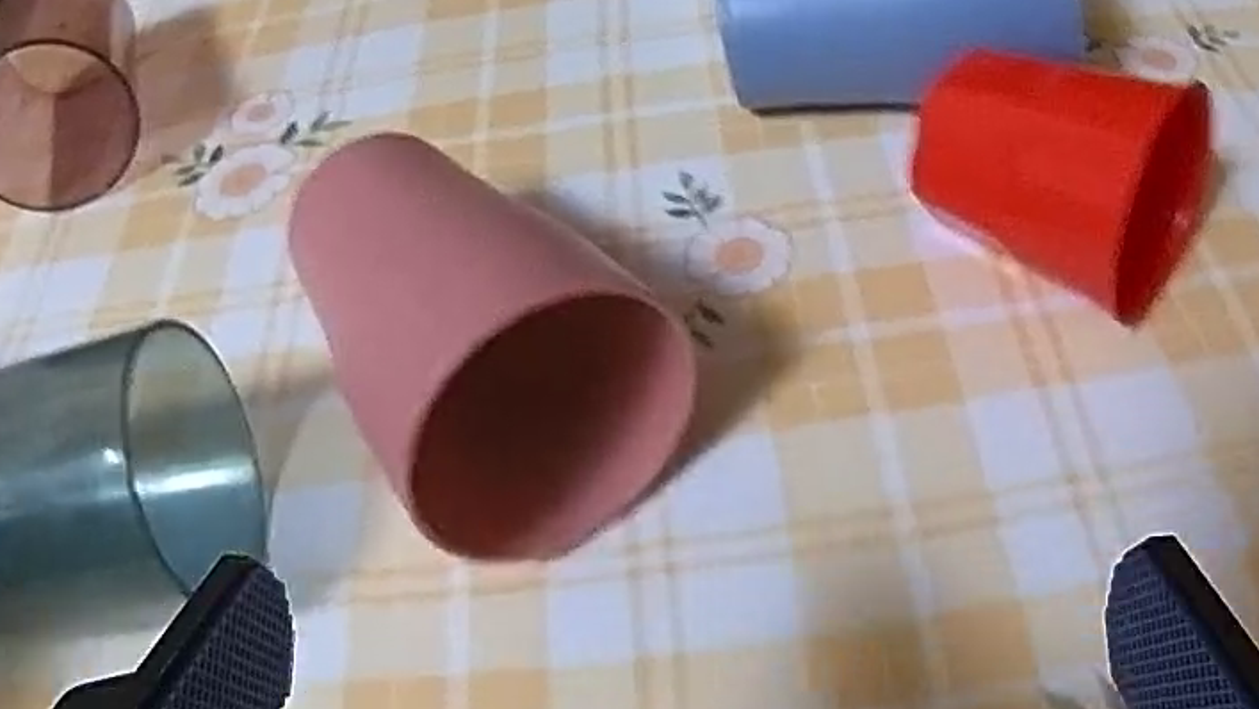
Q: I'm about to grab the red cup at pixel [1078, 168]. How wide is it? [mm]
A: 53 millimetres
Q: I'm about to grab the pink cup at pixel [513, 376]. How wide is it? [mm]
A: 61 millimetres
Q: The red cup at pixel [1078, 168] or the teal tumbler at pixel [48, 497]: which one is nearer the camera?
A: The teal tumbler
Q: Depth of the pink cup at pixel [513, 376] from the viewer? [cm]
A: 27 centimetres
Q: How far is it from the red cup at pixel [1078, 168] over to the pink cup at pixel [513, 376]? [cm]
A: 15 centimetres
